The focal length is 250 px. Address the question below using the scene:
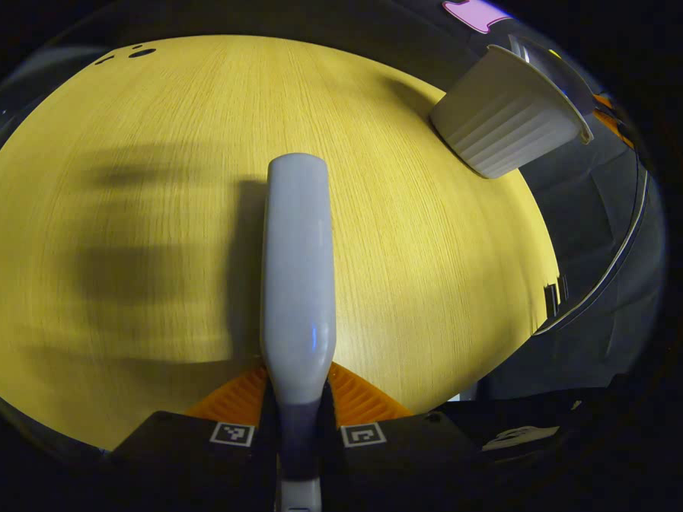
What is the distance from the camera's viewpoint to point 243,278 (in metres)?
0.14

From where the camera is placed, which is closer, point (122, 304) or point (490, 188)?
point (122, 304)

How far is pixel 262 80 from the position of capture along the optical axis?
0.668ft

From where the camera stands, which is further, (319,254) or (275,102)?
(275,102)

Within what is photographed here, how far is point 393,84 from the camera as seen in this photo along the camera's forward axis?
0.34 metres

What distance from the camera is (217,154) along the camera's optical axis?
0.16 m

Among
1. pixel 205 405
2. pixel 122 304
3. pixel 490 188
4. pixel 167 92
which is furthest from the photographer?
pixel 490 188

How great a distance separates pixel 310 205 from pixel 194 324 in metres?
0.11

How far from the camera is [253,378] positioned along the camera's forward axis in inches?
4.12

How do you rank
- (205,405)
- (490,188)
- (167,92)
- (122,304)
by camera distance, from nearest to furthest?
(205,405), (122,304), (167,92), (490,188)

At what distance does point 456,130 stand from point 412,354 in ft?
1.12

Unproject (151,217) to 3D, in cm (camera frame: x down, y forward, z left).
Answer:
(-3.0, 12.5, 12.6)

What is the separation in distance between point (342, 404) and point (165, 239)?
5.87 inches

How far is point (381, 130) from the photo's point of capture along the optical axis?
25.4cm

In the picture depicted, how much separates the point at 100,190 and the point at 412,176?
29.4cm

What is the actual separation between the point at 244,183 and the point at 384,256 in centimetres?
12.7

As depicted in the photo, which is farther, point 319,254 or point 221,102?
point 221,102

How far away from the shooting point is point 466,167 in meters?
0.33

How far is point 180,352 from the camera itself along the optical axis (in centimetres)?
11.4

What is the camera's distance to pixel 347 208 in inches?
7.70

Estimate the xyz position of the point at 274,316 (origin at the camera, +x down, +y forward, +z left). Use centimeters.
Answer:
(2.9, 9.8, 2.8)

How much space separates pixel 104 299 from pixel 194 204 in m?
0.10

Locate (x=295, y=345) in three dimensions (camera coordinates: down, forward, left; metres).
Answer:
(0.042, 0.094, 0.018)
